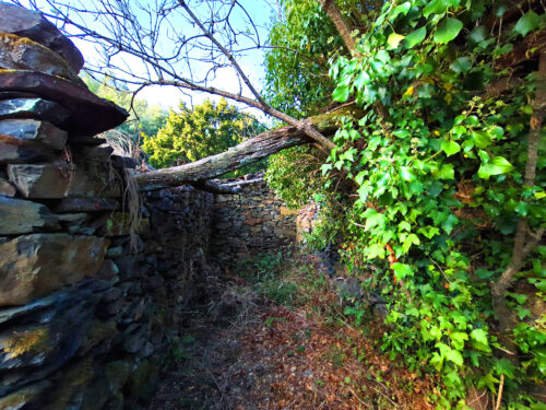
is the camera less than 50 cm away from pixel (32, 199)
[A] Yes [B] No
[B]
Who is nearer to the camera, the green ivy leaf @ (495, 167) or pixel (76, 142)?
[A] the green ivy leaf @ (495, 167) [B] pixel (76, 142)
[A]
Is pixel (31, 226) more distant from the camera than 50 cm?
[A] Yes [B] No
[A]
Could you tell me how far apart the green ivy leaf @ (495, 167) and pixel (32, 199) really are?
[A] 229.8 cm [B] 130.6 cm [C] 404.5 cm
[B]
Depth estimate for pixel (8, 238), please.
[A] 72.0 cm [B] 154.1 cm
[A]
